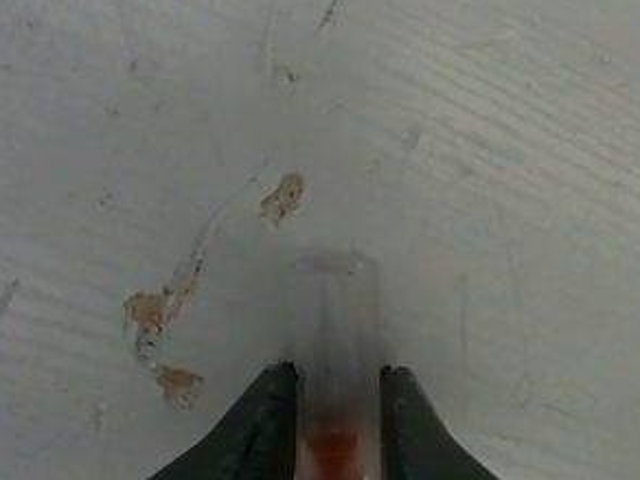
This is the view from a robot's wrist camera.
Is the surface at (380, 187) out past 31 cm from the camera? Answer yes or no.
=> No.
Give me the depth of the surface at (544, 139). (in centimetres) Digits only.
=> 14.3
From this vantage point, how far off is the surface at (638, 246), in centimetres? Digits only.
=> 14.7
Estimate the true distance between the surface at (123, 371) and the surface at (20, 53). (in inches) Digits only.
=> 2.2
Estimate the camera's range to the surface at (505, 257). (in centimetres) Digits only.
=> 14.7
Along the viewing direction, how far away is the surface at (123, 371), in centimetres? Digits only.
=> 15.1
